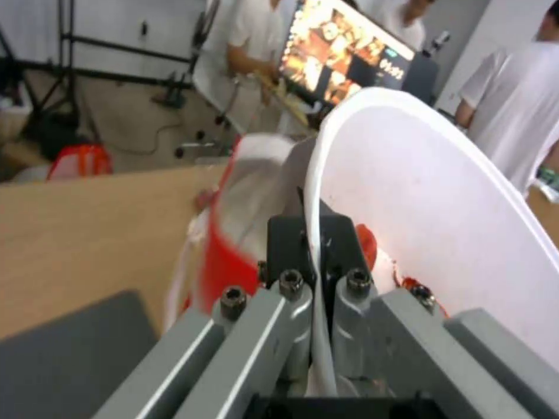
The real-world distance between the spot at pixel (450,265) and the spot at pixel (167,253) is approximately 20 in.
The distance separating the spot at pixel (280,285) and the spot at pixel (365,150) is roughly 5 in.
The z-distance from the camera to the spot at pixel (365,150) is 8 in.
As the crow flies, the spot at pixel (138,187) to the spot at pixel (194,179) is 6 in.
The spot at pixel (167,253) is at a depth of 23 in.
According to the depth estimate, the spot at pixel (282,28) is 83 in from the camera.
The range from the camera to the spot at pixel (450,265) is 9 in.
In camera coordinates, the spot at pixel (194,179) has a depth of 31 in.
